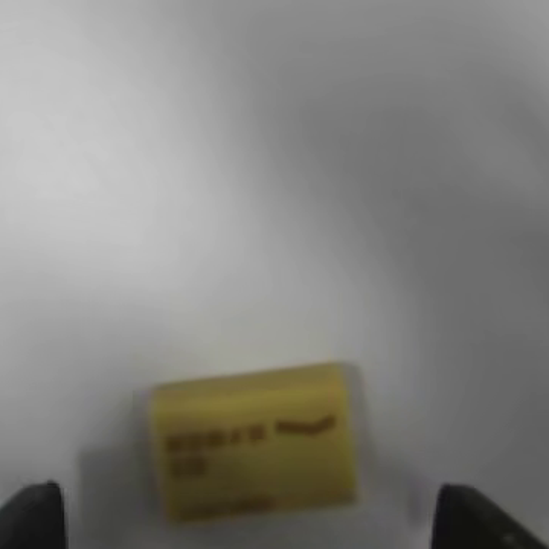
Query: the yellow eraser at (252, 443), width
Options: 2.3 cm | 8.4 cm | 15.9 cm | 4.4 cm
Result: 2.3 cm
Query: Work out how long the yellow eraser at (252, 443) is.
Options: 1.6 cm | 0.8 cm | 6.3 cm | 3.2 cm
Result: 3.2 cm
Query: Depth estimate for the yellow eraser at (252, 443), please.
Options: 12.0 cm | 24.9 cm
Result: 12.0 cm
